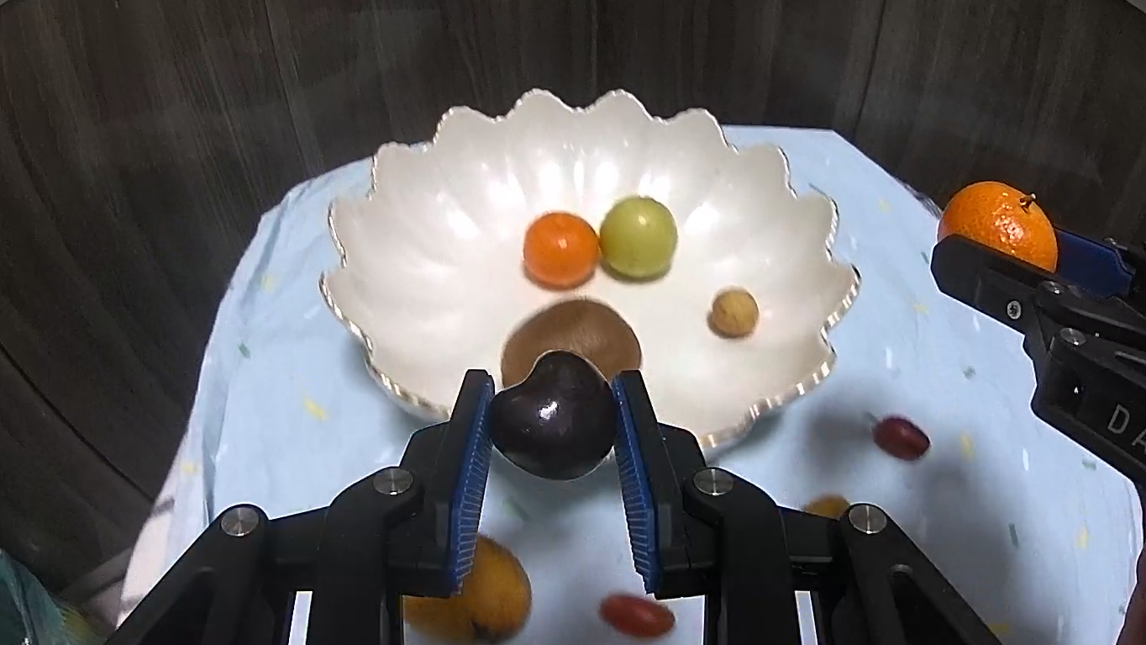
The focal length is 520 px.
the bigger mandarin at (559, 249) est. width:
4.4 centimetres
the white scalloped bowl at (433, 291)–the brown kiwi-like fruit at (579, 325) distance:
11.4 centimetres
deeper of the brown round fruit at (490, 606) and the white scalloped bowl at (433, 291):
The white scalloped bowl
